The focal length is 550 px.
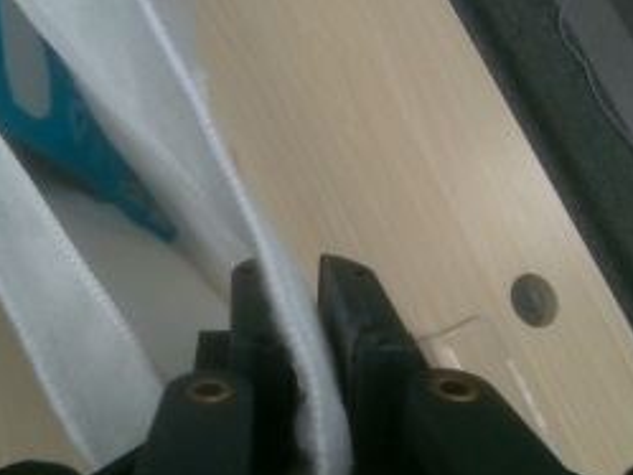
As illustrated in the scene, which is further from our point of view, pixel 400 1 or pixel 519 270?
pixel 400 1

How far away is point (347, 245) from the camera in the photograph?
0.467 metres

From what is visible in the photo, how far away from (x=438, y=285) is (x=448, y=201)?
80 mm

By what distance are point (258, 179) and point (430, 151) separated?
169mm

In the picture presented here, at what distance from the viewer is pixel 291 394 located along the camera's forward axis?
0.080 meters

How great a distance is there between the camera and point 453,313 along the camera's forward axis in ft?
1.580

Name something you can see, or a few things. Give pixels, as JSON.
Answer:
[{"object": "cloth", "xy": [268, 275]}]

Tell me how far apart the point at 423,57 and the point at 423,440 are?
53.7 centimetres

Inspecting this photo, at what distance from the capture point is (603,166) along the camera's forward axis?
1.438 meters

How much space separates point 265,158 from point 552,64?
4.135ft

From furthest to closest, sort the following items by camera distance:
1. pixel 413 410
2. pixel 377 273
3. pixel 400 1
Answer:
pixel 400 1 > pixel 377 273 > pixel 413 410

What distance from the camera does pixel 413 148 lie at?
1.704ft

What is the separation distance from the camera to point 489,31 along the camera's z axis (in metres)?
1.458

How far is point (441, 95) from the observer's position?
0.550 meters

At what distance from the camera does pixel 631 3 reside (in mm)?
1657

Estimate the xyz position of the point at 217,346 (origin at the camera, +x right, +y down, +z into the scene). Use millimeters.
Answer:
(-15, 17, 84)

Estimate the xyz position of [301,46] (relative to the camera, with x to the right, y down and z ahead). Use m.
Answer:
(-0.015, -0.173, 0.512)

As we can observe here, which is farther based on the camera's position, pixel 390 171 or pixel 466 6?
pixel 466 6
